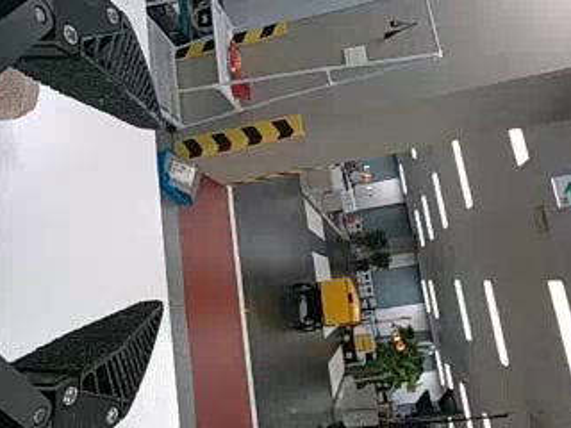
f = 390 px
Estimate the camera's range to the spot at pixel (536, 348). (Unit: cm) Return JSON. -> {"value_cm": 434.6}
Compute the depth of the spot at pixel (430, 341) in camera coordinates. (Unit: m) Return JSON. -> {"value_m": 12.029}
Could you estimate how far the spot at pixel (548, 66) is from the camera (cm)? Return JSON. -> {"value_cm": 190.1}
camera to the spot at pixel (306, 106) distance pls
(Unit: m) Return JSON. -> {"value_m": 2.206}
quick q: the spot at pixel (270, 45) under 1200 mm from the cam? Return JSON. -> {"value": false}
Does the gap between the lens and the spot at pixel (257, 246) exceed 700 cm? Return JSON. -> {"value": false}
